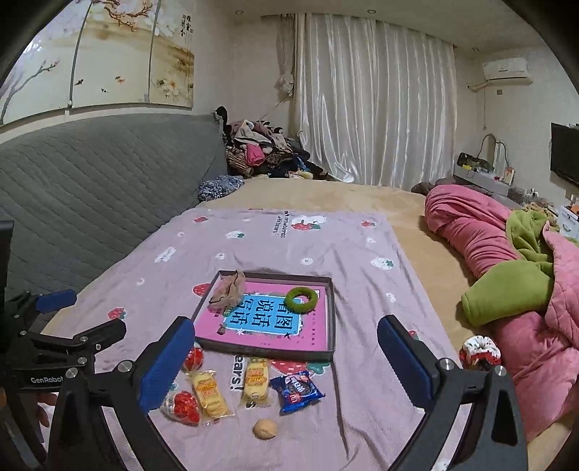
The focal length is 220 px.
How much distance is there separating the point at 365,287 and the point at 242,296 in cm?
31.5

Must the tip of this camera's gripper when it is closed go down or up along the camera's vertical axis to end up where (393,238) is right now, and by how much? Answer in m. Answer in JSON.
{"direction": "up", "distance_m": 0.094}

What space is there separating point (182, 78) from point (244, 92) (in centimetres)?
122.4

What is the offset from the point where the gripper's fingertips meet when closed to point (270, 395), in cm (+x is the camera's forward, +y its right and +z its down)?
(18.8, -2.9, 20.2)

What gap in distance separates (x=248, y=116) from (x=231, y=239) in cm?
226.9

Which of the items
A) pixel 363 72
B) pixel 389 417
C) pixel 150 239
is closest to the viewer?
pixel 389 417

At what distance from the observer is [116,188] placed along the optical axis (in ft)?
2.223

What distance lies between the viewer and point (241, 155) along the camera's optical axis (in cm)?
175.1

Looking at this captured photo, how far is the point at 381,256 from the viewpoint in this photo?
680 mm

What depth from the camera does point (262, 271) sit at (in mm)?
611

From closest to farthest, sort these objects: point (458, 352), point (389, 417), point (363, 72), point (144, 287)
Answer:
point (389, 417) < point (458, 352) < point (144, 287) < point (363, 72)

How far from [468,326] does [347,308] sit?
34.0 cm

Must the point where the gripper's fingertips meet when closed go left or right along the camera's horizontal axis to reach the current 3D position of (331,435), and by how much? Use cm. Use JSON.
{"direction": "right", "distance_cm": 6.5}

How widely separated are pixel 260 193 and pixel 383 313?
107.4 cm

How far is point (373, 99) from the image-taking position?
1987 millimetres

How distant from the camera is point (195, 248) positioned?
0.727 meters

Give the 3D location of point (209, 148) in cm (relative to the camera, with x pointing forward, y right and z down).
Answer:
(143.4, -57.3, -77.3)

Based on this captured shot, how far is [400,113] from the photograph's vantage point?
6.673ft

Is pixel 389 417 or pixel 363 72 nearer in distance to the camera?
pixel 389 417

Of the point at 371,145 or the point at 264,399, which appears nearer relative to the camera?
the point at 264,399

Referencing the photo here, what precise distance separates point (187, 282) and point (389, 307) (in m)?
0.537

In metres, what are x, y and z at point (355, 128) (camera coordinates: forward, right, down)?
(2.177, 0.783, -1.435)

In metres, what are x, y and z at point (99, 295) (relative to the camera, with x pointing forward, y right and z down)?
(0.475, -0.557, 0.126)

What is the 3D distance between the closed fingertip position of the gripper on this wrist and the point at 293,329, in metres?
0.349

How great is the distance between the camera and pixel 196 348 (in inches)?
14.25

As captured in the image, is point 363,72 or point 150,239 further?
point 363,72

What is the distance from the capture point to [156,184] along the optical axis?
36.33 inches
